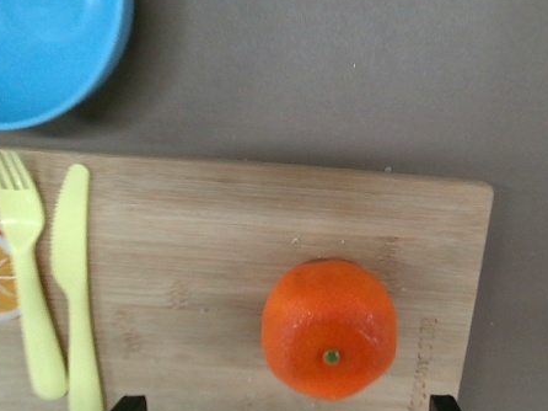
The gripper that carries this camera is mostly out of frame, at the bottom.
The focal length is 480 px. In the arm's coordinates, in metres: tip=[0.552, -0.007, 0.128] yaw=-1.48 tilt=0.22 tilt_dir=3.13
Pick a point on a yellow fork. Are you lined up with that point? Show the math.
Yellow fork: pixel (31, 298)
Where the gripper would land: (301, 307)
Gap right in the picture ~ -0.165 m
Gap up in the picture ~ -0.014 m
Picture right, in the arm's axes = (cos(yaw), sin(yaw)) = (cos(-1.48), sin(-1.48)) = (0.091, -0.996)
Picture up, in the arm's axes = (-sin(yaw), cos(yaw)) = (0.996, 0.091)
Move = gap right * picture right + gap up * picture up = -0.165 * (0.091, -0.996) + (-0.014) * (0.996, 0.091) = (-0.029, 0.163) m
Goal = tip + move = (0.552, -0.007) + (-0.029, 0.163) = (0.523, 0.156) m
Distance to move = sqrt((-0.029)**2 + 0.163**2) = 0.166 m
Lined up (within 0.02 m)? 0.166 >= 0.02, so no
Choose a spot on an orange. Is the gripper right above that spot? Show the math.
Orange: pixel (331, 329)
Where the gripper would land: (301, 307)
Gap right in the picture ~ 0.014 m
Gap up in the picture ~ -0.009 m
Picture right, in the arm's axes = (cos(yaw), sin(yaw)) = (cos(-1.48), sin(-1.48)) = (0.091, -0.996)
Picture up, in the arm's axes = (-sin(yaw), cos(yaw)) = (0.996, 0.091)
Move = gap right * picture right + gap up * picture up = 0.014 * (0.091, -0.996) + (-0.009) * (0.996, 0.091) = (-0.008, -0.015) m
Goal = tip + move = (0.552, -0.007) + (-0.008, -0.015) = (0.544, -0.022) m
Distance to move = sqrt((-0.008)**2 + (-0.015)**2) = 0.017 m
Lined up (within 0.02 m)? 0.017 < 0.02, so yes
